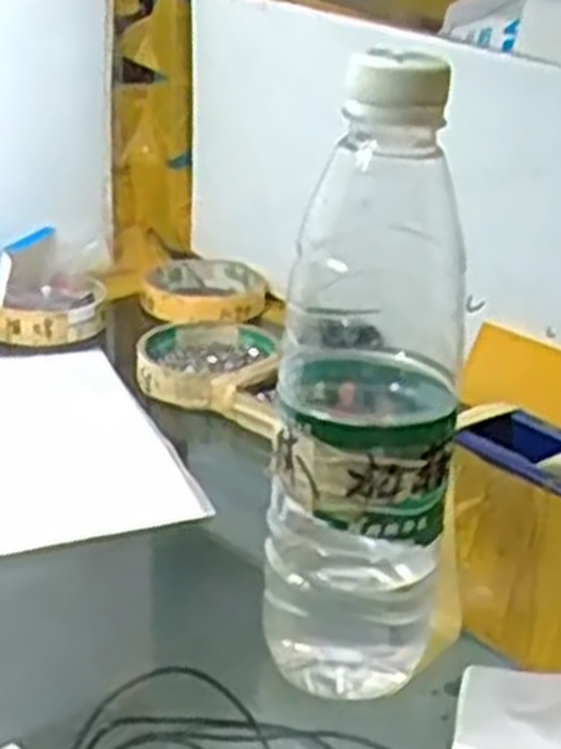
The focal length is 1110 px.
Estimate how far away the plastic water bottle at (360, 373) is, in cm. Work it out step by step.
Opposite edges: (401, 49), (331, 698)
True size ≈ 23.3 cm
Apparent size = √((401 - 331)² + (698 - 49)²) = 653 px
Depth = focal length × true size / apparent size = 1110 × 23.3 / 653 = 39.6 cm
